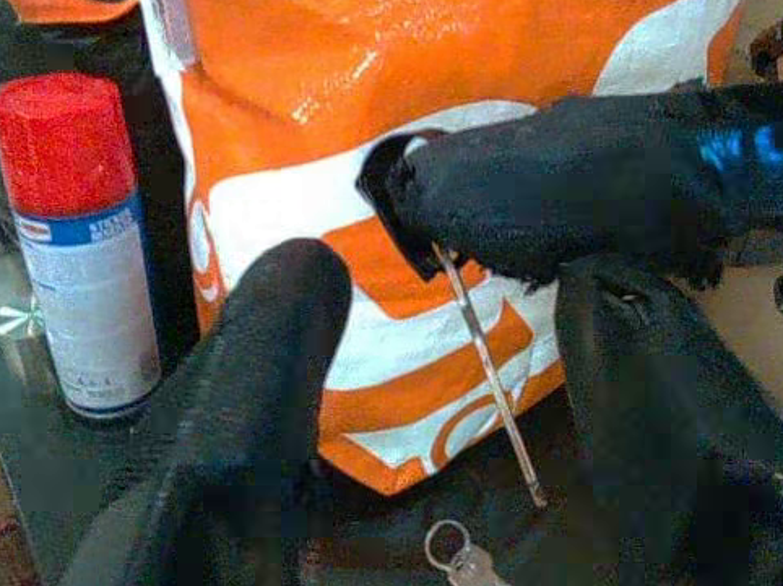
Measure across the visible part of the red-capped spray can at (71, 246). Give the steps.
True size ≈ 5.7 cm
Endpoints: (25, 257), (142, 231)
Size in the image = √((142 − 25)² + (257 − 231)²) = 120 px
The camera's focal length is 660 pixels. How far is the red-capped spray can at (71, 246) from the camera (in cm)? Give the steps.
Distance from the camera = focal length × true size / size in the image = 660 × 5.7 / 120 = 31.4 cm
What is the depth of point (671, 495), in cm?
6.4
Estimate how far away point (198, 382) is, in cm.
6.7
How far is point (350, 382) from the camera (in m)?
0.313
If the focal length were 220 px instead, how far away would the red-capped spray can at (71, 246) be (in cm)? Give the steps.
Distance from the camera = focal length × true size / size in the image = 220 × 5.7 / 120 = 10.4 cm
